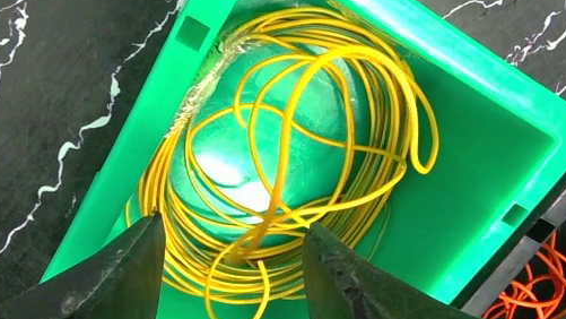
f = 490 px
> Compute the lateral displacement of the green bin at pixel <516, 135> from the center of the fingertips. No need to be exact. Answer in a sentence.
To be in line with the green bin at pixel <516, 135>, the fingertips should slide 9 cm right.
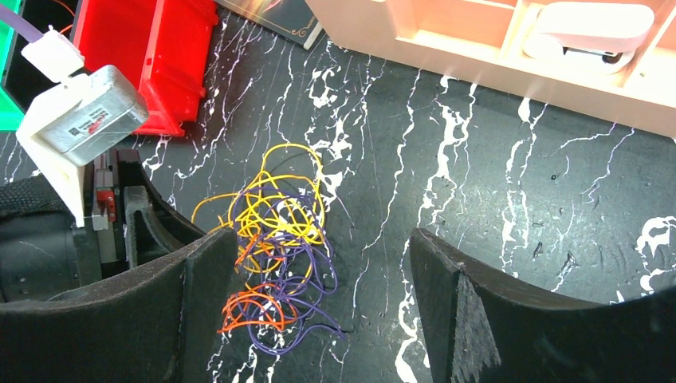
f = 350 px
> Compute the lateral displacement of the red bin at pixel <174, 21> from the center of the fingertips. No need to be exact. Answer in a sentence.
To be in line with the red bin at pixel <174, 21>, the fingertips should slide 15 cm left.
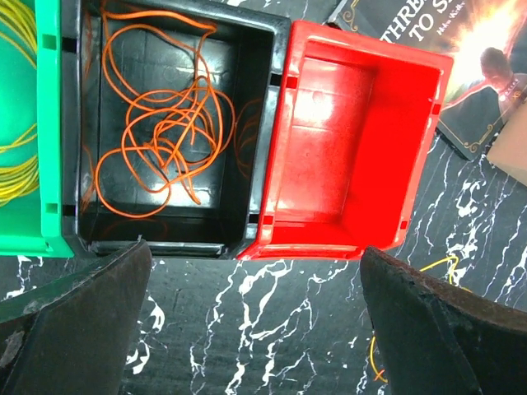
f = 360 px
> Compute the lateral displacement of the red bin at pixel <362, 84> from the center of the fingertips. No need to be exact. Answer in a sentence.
To be in line with the red bin at pixel <362, 84>, the fingertips should slide 9 cm right.
